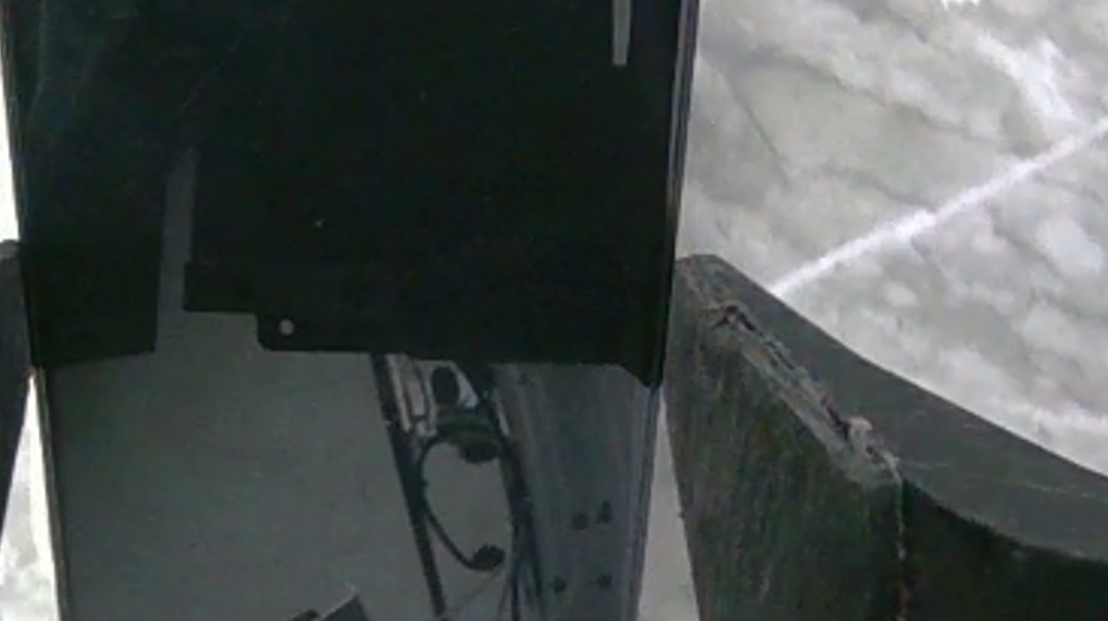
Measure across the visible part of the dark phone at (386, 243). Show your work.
Actual size ≈ 6.9 cm
Opposite edges: (22, 243), (673, 243)
Apparent size = 673 − 22 = 651 px
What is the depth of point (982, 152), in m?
0.18
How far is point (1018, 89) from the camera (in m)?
0.18
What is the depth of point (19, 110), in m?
0.14
